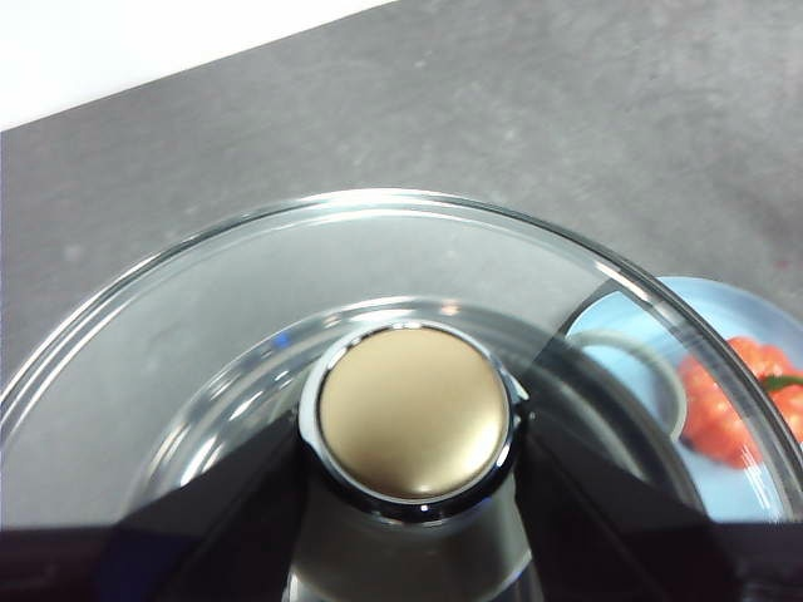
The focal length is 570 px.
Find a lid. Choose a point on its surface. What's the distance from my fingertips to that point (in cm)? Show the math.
Where the fingertips would meet: at (410, 417), depth ≈ 13.3 cm
Lid: at (116, 454), depth ≈ 35.6 cm
Ahead = object depth - fingertip depth = 35.6 - 13.3 = 22.3 cm
Right of the fingertips ≈ -18.3 cm
Down from the fingertips ≈ 6.8 cm
Distance = √(ahead² + right² + down²) = √(22.3² + (-18.3)² + 6.8²) = 29.6 cm
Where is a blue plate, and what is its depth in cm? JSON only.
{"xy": [734, 316], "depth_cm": 45.5}
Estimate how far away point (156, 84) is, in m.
0.629
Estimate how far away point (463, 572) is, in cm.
11.5
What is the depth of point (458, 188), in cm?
54.2
